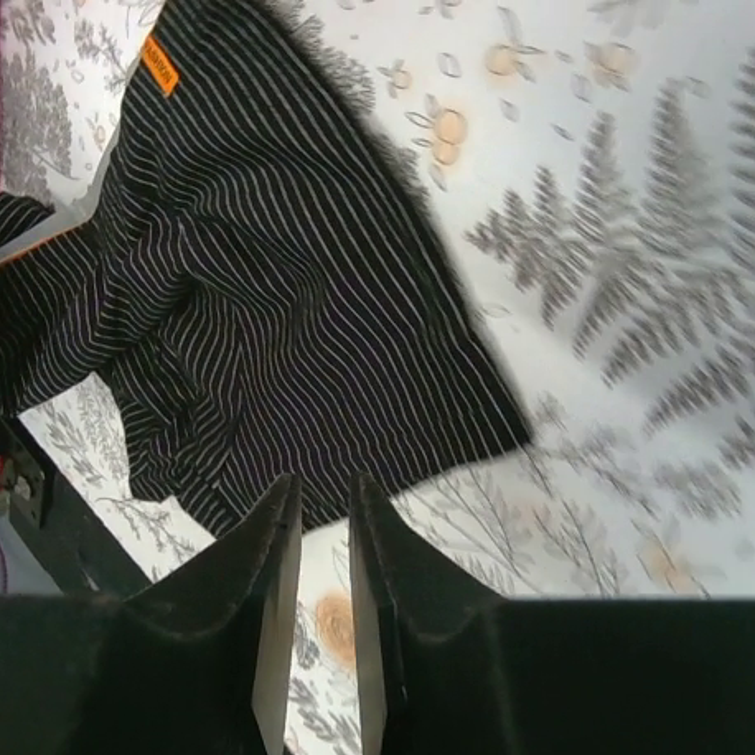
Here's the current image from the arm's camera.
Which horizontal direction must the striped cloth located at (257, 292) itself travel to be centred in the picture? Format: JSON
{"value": "right"}
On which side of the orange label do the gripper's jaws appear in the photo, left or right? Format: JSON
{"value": "right"}
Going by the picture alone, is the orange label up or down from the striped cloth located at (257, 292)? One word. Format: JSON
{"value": "up"}
